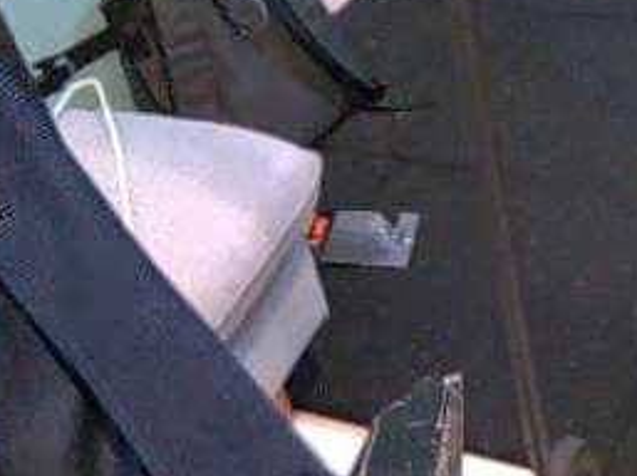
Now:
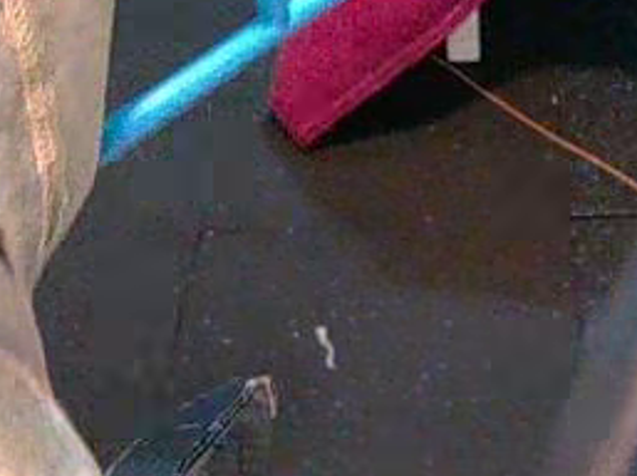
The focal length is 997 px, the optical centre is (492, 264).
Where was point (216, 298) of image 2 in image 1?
out of view
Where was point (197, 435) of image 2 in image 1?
on the gripper
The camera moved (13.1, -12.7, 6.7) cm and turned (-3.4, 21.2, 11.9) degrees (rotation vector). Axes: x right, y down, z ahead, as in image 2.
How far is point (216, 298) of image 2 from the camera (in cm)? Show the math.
Same point in image 1: out of view, so can't triangulate
Depth: about 112.3 cm
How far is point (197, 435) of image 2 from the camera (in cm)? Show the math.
Same point in image 1: it moves with the camera, so can't triangulate
Depth: about 9.1 cm
